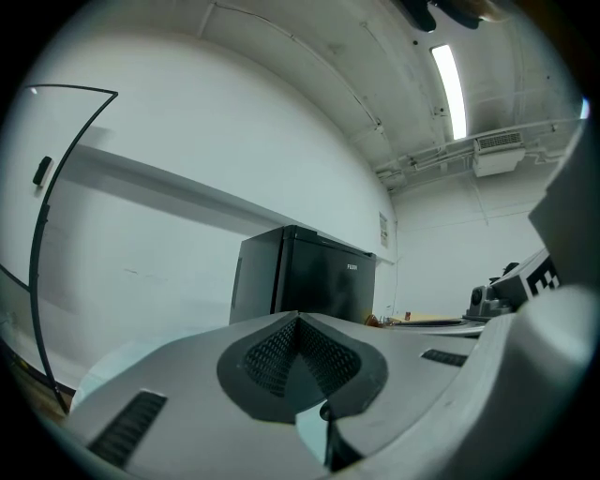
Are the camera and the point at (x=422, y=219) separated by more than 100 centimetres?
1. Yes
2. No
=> 1
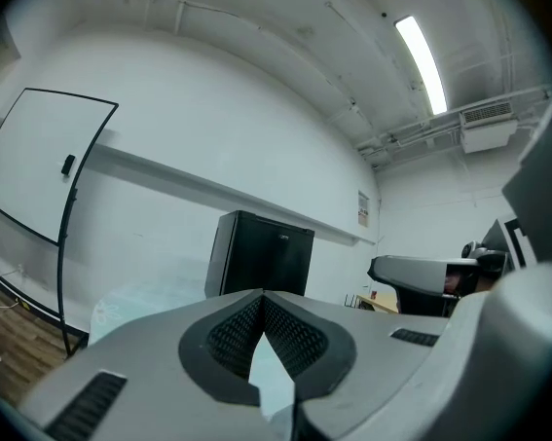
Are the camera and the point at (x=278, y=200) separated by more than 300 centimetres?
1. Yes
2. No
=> 2
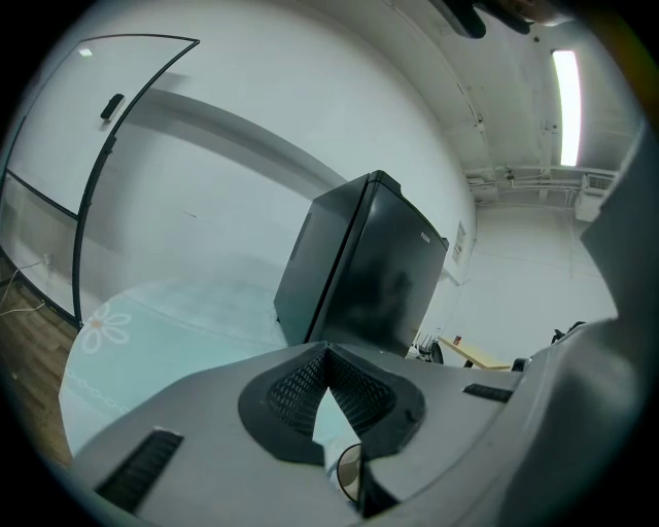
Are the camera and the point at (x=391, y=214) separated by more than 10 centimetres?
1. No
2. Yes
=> 2
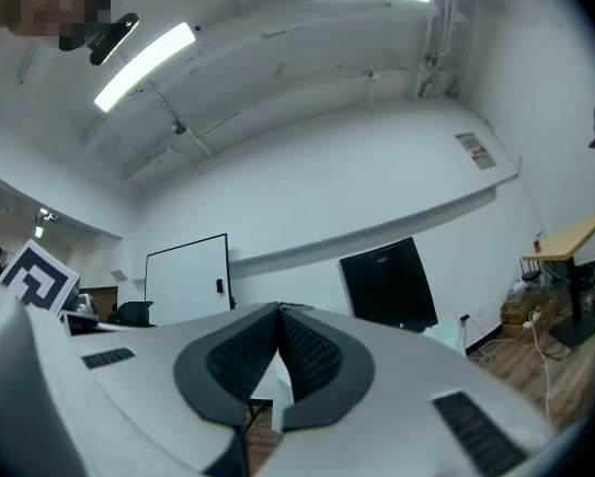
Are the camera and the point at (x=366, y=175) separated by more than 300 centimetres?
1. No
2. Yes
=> 1
